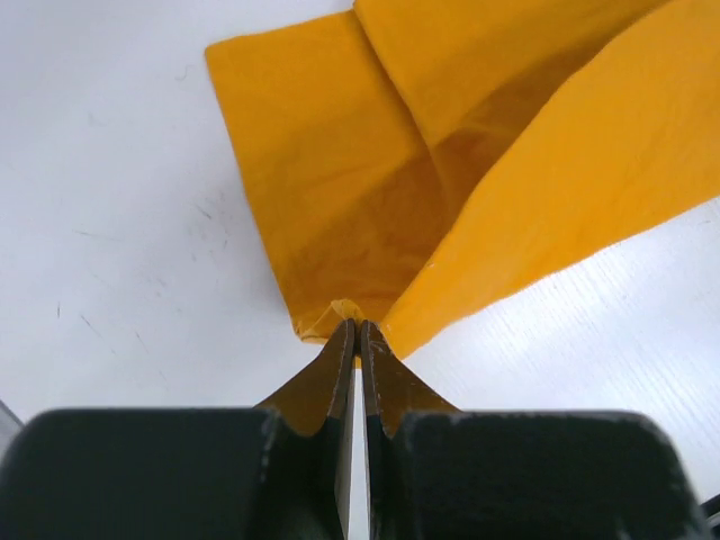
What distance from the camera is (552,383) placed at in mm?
381

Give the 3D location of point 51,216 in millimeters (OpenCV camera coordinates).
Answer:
(-253, -52, 368)

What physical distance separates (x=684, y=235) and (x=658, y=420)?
0.528ft

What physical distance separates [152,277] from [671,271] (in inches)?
16.87

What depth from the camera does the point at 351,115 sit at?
0.34 m

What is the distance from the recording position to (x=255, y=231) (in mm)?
365

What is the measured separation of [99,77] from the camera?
0.34m

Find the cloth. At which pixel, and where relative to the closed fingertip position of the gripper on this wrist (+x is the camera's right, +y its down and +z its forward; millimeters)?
[474, 158], offset (88, -107, 180)

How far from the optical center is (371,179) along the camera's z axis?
1.131ft

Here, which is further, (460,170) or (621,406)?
(621,406)

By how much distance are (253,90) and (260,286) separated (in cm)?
15.4

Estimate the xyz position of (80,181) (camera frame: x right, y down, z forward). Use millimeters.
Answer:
(-225, -79, 361)

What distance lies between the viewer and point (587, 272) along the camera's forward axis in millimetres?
360

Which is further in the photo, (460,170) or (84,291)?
(84,291)

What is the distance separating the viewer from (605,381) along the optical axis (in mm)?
379

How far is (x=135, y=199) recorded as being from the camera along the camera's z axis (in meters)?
0.36

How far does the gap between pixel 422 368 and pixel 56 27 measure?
39.2cm
